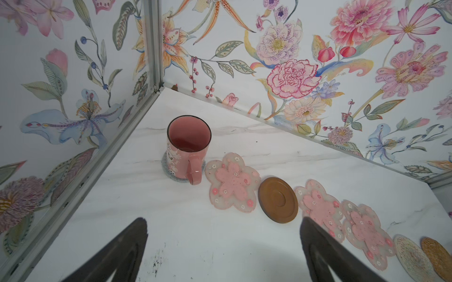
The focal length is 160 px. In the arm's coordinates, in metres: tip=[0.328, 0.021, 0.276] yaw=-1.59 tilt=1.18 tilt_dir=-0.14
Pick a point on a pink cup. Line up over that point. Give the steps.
Pink cup: at (189, 133)
Where the gripper would land: (183, 263)
Gap right in the image ≈ -0.027 m (measured parallel to the ground, though from here the point appears right of the landing spot)
Gap up in the image ≈ 0.218 m
Image right, in the arm's axes = (cos(yaw), sin(yaw)) = (cos(-1.59), sin(-1.59)) = (-0.019, -1.000)
Image up, in the arm's axes = (-sin(yaw), cos(yaw)) = (1.000, -0.019)
Move = gap right · image right + gap up · image up = -0.027 · (-0.019, -1.000) + 0.218 · (1.000, -0.019) = (0.219, 0.023) m
Goal = tip + move = (0.328, 0.021) + (0.219, 0.023) = (0.547, 0.044) m
Distance to move = √(0.219² + 0.023²) = 0.220 m
Already lined up (within 0.02 m)? 0.220 ≥ 0.02, so no
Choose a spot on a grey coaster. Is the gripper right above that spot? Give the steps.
Grey coaster: at (167, 171)
Where the gripper would land: (183, 263)
Gap right in the image ≈ -0.063 m
Gap up in the image ≈ 0.167 m
Image right, in the arm's axes = (cos(yaw), sin(yaw)) = (cos(-1.59), sin(-1.59)) = (-0.019, -1.000)
Image up, in the arm's axes = (-sin(yaw), cos(yaw)) = (1.000, -0.019)
Move = gap right · image right + gap up · image up = -0.063 · (-0.019, -1.000) + 0.167 · (1.000, -0.019) = (0.168, 0.060) m
Goal = tip + move = (0.328, 0.021) + (0.168, 0.060) = (0.496, 0.081) m
Distance to move = √(0.168² + 0.060²) = 0.178 m
Lined up (within 0.02 m)? 0.178 ≥ 0.02, so no
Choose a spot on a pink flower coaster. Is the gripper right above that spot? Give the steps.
Pink flower coaster: at (234, 179)
Where the gripper would land: (183, 263)
Gap right in the image ≈ 0.108 m
Gap up in the image ≈ 0.167 m
Image right, in the arm's axes = (cos(yaw), sin(yaw)) = (cos(-1.59), sin(-1.59)) = (-0.019, -1.000)
Image up, in the arm's axes = (-sin(yaw), cos(yaw)) = (1.000, -0.019)
Move = gap right · image right + gap up · image up = 0.108 · (-0.019, -1.000) + 0.167 · (1.000, -0.019) = (0.165, -0.111) m
Goal = tip + move = (0.328, 0.021) + (0.165, -0.111) = (0.493, -0.090) m
Distance to move = √(0.165² + (-0.111)²) = 0.199 m
Lined up (within 0.02 m)? 0.199 ≥ 0.02, so no
